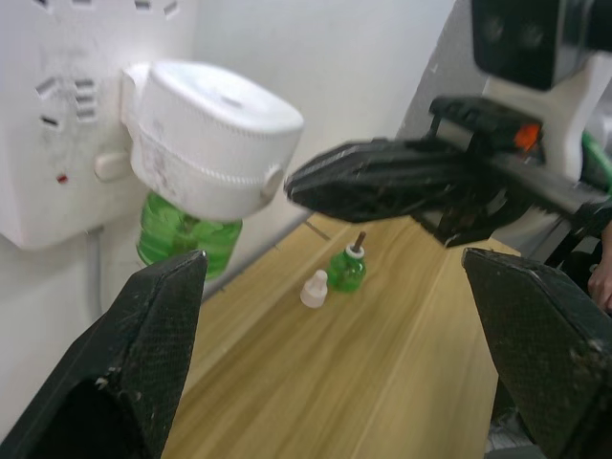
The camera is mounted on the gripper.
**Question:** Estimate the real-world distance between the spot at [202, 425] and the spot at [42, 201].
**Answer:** The distance is about 0.223 meters.

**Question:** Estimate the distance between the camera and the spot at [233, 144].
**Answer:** I'd estimate 0.113 meters.

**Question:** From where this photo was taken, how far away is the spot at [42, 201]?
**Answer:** About 0.138 meters from the camera.

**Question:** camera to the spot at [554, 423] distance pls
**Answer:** Close to 0.067 meters.

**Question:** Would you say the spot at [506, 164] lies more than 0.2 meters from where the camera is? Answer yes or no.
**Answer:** no

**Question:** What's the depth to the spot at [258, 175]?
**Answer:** Roughly 0.122 meters from the viewpoint.

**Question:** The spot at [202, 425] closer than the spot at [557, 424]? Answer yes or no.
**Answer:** no

